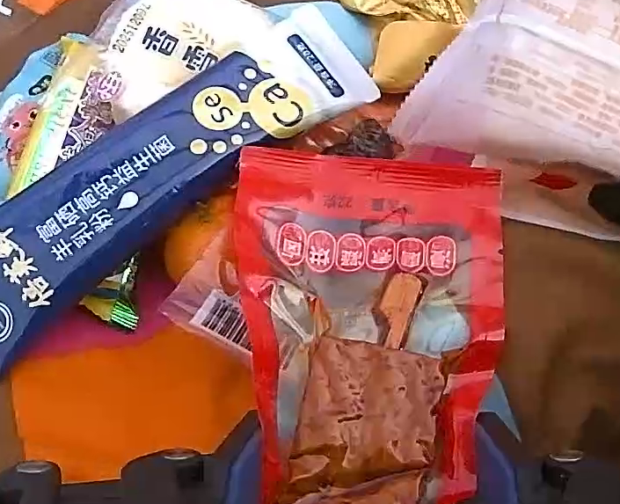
Prompt: Depth estimate for the surface at (377, 265), please.
Response: 162mm

Prompt: Depth estimate for the surface at (511, 459), please.
Response: 109mm

Prompt: Depth estimate for the surface at (541, 88), please.
Response: 192mm

Prompt: Depth estimate for the surface at (491, 285), please.
Response: 162mm

Prompt: Depth estimate for the surface at (614, 30), please.
Response: 187mm

Prompt: Depth estimate for the surface at (355, 361), please.
Response: 153mm

Prompt: Depth to the surface at (13, 135), please.
Response: 228mm

